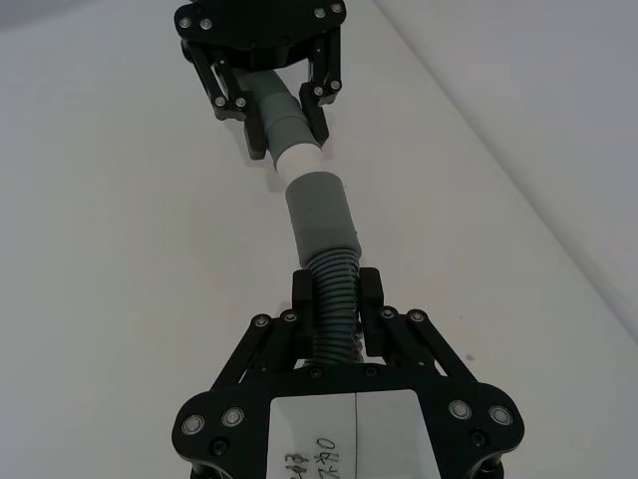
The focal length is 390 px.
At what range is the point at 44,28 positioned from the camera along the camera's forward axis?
0.406m

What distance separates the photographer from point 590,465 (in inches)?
10.00

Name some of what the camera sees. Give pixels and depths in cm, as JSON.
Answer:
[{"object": "corrugated hose", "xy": [334, 289], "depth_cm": 16.9}, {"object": "grey socket cuff", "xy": [319, 210], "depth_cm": 18.3}]

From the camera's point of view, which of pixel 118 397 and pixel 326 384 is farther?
pixel 118 397

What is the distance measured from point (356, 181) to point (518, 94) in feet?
0.637

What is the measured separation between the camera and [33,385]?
0.250m

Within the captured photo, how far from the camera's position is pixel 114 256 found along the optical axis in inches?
12.03

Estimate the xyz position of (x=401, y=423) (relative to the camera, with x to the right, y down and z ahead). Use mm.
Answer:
(23, 51, 108)

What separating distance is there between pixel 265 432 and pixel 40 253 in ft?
0.927

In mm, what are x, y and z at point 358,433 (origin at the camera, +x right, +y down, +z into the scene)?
(11, 53, 107)

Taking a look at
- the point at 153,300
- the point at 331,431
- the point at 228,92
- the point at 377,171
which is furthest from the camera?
the point at 377,171

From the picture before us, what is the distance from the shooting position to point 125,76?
0.389 metres

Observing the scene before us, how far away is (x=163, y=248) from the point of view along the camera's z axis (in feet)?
1.024

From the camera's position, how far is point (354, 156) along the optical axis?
15.97 inches

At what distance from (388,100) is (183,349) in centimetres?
35.3

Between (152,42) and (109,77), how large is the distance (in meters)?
0.064

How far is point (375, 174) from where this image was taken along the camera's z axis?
0.395 meters

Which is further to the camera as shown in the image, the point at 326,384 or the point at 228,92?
the point at 228,92
